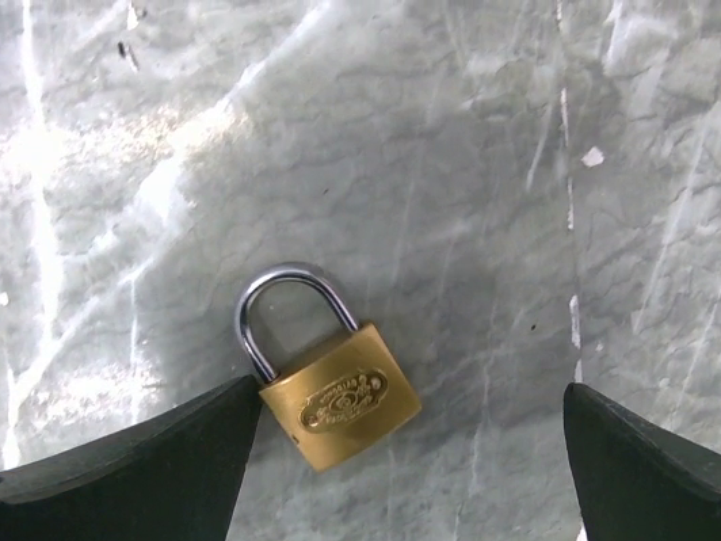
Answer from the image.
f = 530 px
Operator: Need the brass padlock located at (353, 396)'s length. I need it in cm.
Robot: about 5.7 cm
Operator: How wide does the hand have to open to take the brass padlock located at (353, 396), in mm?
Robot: about 36 mm
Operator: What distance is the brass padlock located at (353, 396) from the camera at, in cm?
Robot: about 14.9 cm
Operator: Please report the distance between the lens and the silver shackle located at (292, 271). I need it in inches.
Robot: about 5.8 in
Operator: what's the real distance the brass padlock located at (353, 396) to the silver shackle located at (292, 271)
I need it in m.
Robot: about 0.038 m
